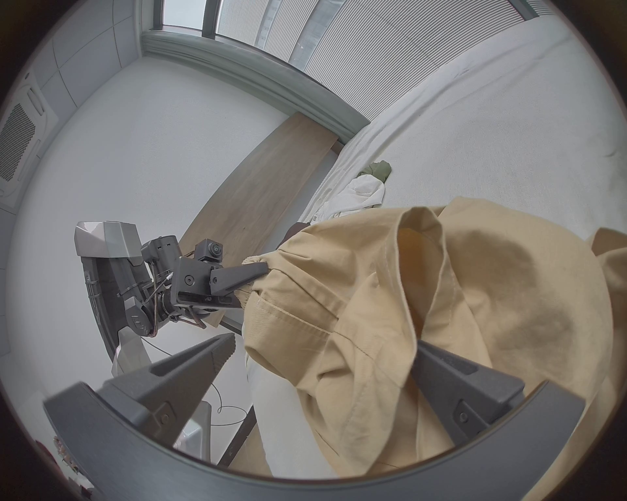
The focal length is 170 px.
What's the difference between how far the surface at column 235, row 109 is and how far the surface at column 174, row 203 is from the camera in centimetres?
Answer: by 20 cm
What's the difference between how far the surface at column 211, row 144 is and how far the surface at column 355, row 203 is from the camera in centimetres?
Answer: by 54 cm
What's the difference between how far the surface at column 226, row 195 is and how far the surface at column 372, row 197 is from the camera in centimetres?
Answer: by 52 cm
the surface at column 255, row 152 further than 200 cm from cam
Return a boolean.
Answer: False
